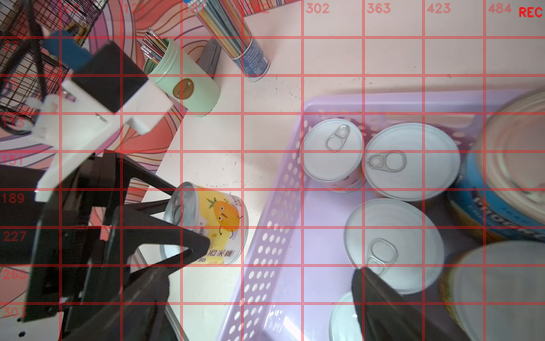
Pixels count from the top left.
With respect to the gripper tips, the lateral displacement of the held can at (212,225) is 2.0 inches to the left.
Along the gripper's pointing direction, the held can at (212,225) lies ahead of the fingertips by 3.1 inches.
